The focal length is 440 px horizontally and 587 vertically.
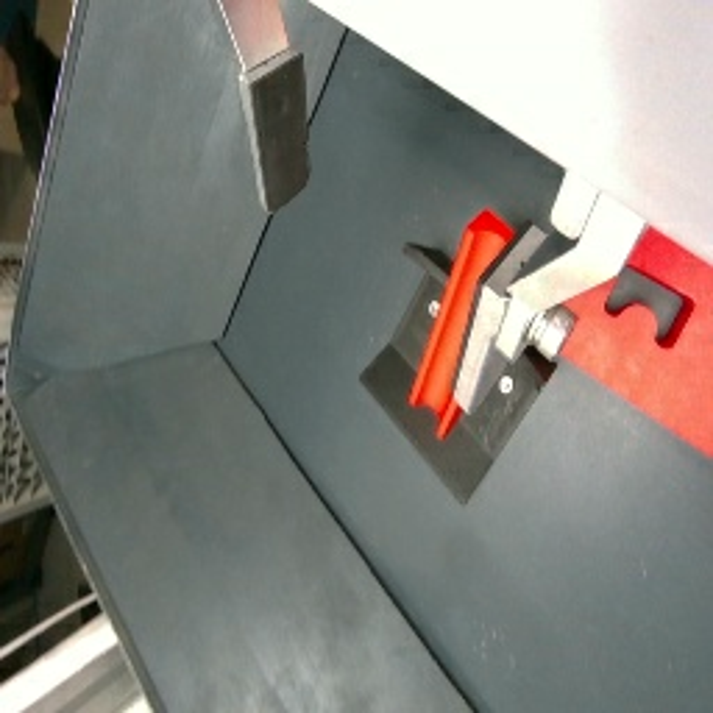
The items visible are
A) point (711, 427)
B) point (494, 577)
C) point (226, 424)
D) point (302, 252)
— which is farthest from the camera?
point (226, 424)

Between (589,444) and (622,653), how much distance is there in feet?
0.401

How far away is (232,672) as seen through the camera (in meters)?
0.397

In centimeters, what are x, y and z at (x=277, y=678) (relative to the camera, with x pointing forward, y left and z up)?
(39.5, 6.5, -22.1)

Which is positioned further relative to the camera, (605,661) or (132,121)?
(132,121)

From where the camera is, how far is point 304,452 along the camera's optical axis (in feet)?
1.544

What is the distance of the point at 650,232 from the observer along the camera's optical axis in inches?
10.29

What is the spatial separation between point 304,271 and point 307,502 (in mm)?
180

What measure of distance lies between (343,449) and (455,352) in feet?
0.539

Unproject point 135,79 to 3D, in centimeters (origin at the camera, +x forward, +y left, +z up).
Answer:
(39.7, 19.7, 19.2)

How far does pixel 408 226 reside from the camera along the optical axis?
39.1 cm

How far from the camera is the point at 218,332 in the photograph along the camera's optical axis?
1.666 ft

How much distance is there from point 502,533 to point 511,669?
0.091 metres

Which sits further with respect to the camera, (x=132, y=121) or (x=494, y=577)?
(x=132, y=121)

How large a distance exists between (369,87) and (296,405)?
249 millimetres

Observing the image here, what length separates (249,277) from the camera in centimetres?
49.2

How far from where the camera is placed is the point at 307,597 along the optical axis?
419mm

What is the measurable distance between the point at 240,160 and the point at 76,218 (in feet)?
0.570

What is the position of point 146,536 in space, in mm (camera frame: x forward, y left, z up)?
(442, 207, -138)

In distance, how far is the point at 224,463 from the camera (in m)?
0.469

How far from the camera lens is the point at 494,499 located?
37.0 cm

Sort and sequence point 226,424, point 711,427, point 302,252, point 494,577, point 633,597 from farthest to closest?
point 226,424 > point 302,252 > point 494,577 > point 633,597 > point 711,427

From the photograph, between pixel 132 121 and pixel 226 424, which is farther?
pixel 226 424
